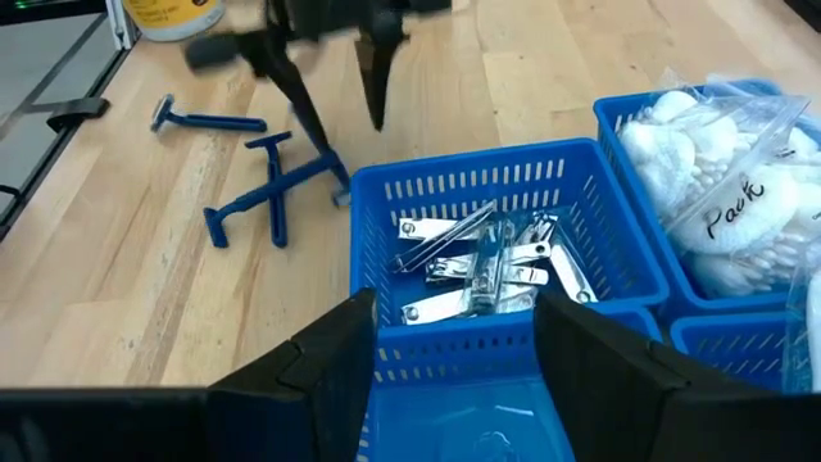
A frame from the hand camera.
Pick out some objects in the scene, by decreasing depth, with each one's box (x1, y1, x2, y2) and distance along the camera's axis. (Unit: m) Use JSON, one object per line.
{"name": "blue plastic basket", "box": [350, 139, 668, 326], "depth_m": 0.266}
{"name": "silver nail clipper", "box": [550, 232, 598, 303], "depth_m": 0.248}
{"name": "silver nail clipper", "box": [402, 284, 537, 325], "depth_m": 0.242}
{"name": "blue plastic basket", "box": [357, 308, 661, 462], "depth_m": 0.227}
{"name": "blue plastic basket", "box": [671, 311, 789, 390], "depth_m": 0.192}
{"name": "blue plastic basket", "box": [594, 80, 786, 323], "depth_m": 0.189}

